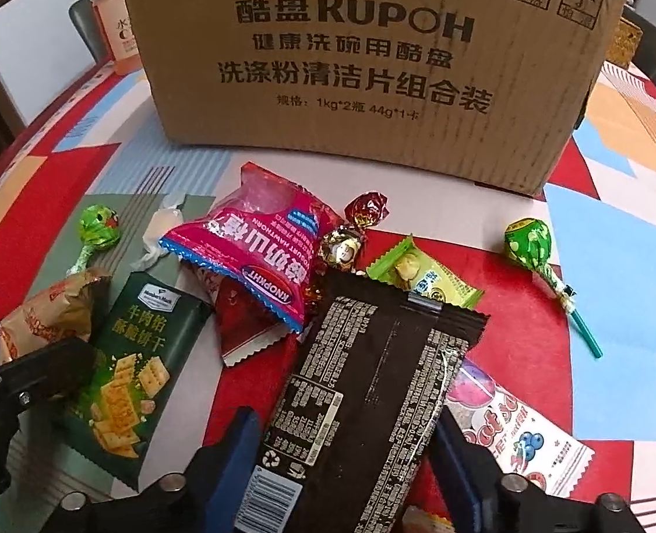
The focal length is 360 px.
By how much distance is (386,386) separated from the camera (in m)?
0.11

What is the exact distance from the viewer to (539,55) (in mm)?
113

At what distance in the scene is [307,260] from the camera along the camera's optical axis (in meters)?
0.14

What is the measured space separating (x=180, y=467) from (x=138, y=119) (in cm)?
26.4

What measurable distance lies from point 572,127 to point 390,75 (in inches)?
3.55

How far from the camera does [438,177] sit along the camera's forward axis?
191mm

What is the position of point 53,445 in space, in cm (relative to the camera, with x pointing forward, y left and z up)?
(11.5, 13.0, -7.6)

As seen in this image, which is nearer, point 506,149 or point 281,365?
point 281,365

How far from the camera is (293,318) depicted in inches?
4.75

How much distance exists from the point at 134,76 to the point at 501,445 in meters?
0.44

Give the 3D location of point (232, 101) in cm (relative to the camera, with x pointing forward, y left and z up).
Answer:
(17.6, 5.2, 9.1)

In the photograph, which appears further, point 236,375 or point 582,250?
point 582,250

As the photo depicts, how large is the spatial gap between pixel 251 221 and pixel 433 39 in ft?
0.35

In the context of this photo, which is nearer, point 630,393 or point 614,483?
point 614,483

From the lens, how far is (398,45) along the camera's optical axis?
13.2 cm

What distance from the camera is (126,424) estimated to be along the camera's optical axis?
0.11 meters

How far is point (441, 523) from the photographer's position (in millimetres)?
93

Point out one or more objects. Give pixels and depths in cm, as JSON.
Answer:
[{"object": "cardboard box", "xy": [367, 48], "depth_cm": 13.7}, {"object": "long black wrapper", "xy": [367, 410], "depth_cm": 10.3}]
